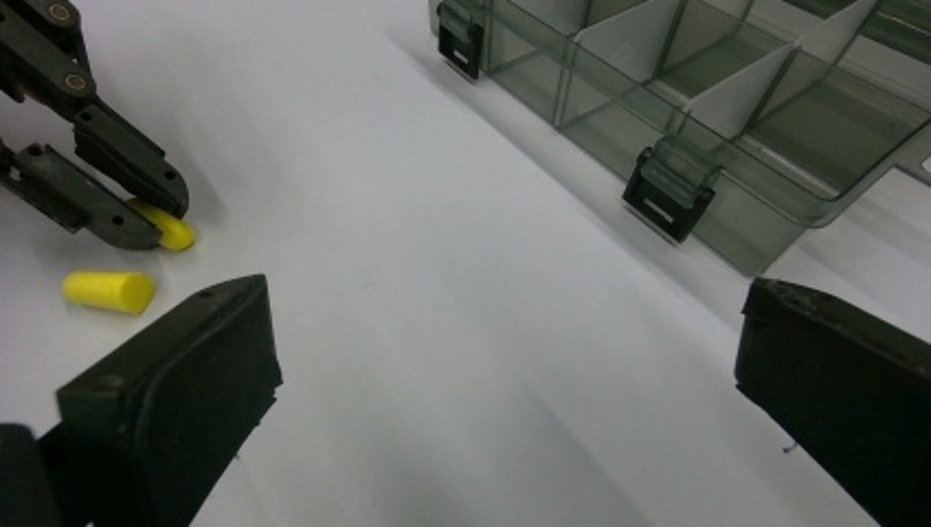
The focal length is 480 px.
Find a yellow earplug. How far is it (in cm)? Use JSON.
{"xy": [108, 290], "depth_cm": 14.3}
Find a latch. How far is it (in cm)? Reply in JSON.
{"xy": [460, 31], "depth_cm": 20.6}
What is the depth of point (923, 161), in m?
0.145
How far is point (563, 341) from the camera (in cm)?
14.9
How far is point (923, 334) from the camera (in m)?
0.151
